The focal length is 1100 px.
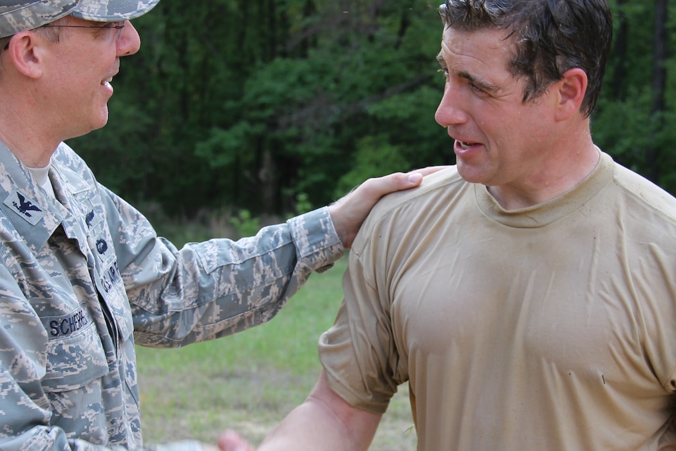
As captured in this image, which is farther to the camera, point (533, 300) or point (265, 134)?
point (265, 134)

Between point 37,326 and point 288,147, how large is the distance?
2781cm

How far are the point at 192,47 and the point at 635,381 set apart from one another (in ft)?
108

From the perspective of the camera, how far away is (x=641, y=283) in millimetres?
2299

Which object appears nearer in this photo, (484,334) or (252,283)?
(484,334)

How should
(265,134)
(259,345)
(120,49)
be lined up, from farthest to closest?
(265,134)
(259,345)
(120,49)

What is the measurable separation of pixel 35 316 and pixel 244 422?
5847mm

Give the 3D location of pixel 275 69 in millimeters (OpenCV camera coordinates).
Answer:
(-1700, -4261, 30245)

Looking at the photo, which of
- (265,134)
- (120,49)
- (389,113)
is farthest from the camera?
(265,134)

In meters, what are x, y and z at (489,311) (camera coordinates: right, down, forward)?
(0.33, 0.19, 2.38)

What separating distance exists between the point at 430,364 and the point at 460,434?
0.54ft

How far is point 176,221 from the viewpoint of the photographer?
95.1 ft

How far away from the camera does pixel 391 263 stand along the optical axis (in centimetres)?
267

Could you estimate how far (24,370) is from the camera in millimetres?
2070

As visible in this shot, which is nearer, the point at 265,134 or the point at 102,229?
the point at 102,229

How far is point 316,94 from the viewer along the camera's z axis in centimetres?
2847

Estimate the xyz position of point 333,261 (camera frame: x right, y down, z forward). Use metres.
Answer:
(-0.01, 0.11, 3.25)

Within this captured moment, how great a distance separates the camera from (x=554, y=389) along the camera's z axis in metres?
2.30

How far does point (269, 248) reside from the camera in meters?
3.13

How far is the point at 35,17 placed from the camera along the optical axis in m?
2.30

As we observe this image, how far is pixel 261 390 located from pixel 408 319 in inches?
250

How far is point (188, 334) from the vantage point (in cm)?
305

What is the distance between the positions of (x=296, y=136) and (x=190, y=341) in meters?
28.0
